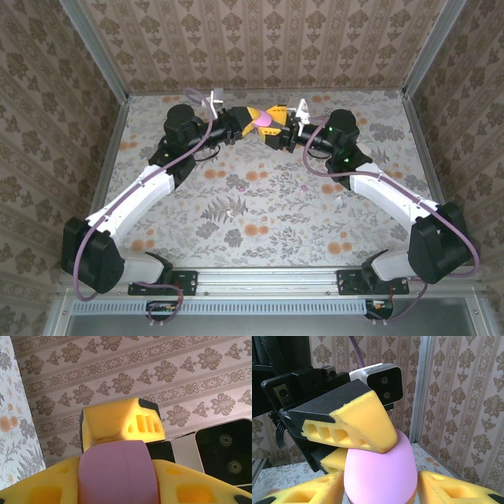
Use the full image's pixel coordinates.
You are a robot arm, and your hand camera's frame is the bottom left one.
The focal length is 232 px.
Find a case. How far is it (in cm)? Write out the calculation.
Pixel: (115, 481)
Opposite edges: (78, 484), (157, 484)
Span in pixels = 157 - 78 = 79 px
True span ≈ 2.3 cm
Depth = focal length × true span / span in pixels = 232 × 2.3 / 79 = 6.8 cm
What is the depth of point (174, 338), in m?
0.70
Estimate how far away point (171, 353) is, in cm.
70.5
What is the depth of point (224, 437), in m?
0.16
